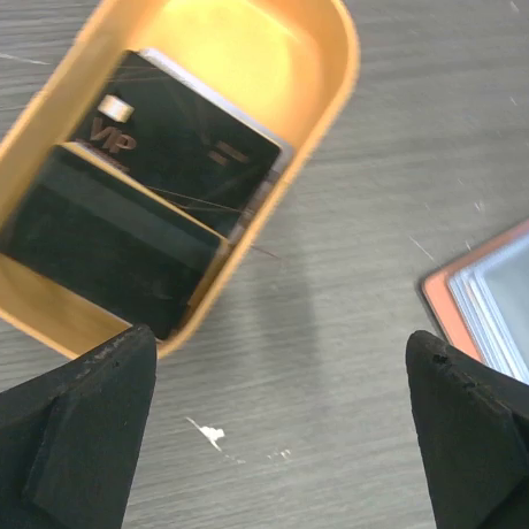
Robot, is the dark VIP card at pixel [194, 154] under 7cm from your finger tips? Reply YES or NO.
NO
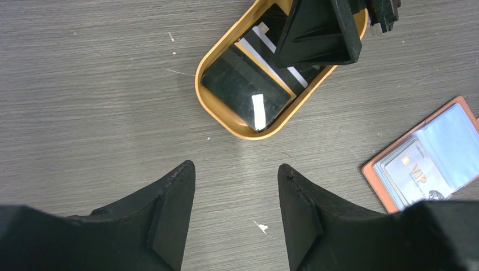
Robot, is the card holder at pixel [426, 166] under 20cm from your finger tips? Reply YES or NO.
NO
